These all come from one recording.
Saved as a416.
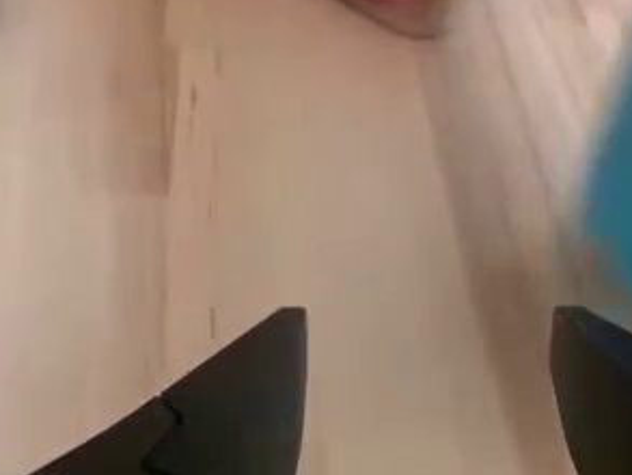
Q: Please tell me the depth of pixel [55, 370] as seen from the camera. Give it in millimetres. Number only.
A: 209
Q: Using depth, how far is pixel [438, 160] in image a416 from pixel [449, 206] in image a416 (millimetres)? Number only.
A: 23
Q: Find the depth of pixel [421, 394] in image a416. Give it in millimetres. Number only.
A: 235
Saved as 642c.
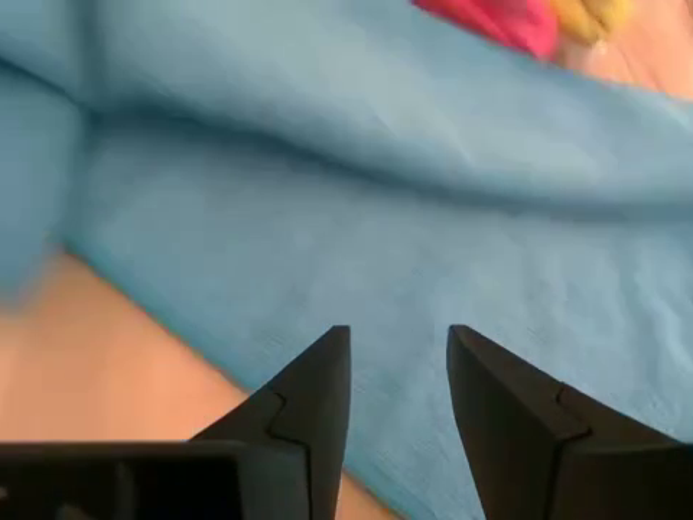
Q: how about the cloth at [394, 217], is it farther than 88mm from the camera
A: yes
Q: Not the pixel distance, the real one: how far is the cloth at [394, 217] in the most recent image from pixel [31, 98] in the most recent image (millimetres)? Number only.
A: 149
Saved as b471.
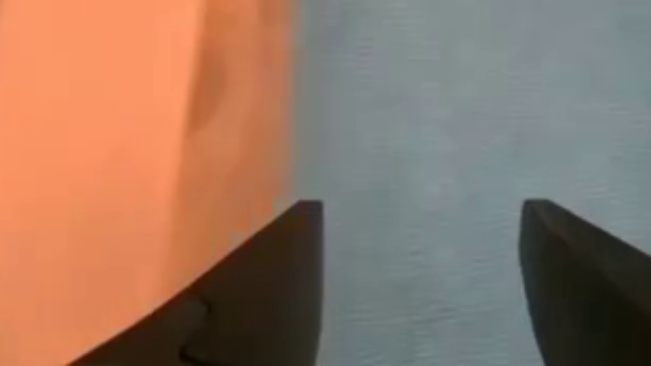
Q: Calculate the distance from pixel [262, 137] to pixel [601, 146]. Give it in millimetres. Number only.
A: 78
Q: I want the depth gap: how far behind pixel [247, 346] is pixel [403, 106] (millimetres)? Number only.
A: 85
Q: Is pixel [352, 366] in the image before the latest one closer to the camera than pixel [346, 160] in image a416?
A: yes
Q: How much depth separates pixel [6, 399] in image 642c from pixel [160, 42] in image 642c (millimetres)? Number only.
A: 37
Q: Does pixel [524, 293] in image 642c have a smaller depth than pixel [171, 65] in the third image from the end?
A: yes
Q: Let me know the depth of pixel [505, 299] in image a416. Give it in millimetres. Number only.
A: 266
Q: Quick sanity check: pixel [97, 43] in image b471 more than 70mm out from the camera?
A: yes
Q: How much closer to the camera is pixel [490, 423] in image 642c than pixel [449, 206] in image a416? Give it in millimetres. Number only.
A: 203
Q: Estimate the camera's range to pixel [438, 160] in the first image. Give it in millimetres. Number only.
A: 294
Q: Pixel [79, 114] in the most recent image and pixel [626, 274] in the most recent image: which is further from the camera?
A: pixel [79, 114] in the most recent image
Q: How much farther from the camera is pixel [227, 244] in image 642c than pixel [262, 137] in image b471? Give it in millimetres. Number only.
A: 25
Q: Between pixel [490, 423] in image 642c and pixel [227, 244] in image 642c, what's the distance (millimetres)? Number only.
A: 122
